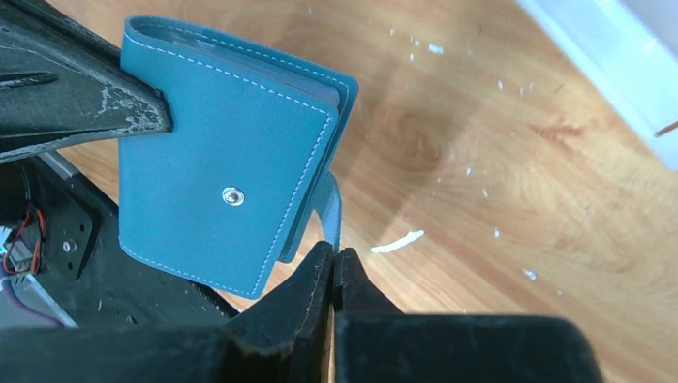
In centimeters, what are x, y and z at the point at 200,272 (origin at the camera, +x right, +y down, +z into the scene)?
(-6.2, 3.6, 18.7)

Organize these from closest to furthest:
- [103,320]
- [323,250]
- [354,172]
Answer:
[323,250] → [354,172] → [103,320]

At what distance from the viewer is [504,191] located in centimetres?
20.8

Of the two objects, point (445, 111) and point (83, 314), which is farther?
point (83, 314)

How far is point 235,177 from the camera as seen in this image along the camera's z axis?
0.162 m

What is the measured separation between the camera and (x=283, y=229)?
0.568 feet

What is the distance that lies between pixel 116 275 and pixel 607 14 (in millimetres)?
368

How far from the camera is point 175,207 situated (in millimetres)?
171

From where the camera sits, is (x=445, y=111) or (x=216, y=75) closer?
(x=216, y=75)

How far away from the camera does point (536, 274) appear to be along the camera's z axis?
20.4cm

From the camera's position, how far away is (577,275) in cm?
19.6

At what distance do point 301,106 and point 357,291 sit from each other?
74 mm

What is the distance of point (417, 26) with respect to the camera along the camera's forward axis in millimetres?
220

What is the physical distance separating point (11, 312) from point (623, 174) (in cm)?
53.2

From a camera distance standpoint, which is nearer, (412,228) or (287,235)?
(287,235)

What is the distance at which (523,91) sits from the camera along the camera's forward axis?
0.200 metres

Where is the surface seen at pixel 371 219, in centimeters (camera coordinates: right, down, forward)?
(1.9, 1.6, 24.2)

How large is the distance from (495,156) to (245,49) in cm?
13.1

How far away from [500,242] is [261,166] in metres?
0.129

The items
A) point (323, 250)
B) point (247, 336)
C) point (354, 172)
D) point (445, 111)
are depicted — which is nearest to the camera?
point (247, 336)

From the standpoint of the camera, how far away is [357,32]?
235 mm

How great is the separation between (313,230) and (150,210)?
0.107m

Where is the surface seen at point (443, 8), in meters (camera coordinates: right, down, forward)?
(0.054, -0.094, 0.213)
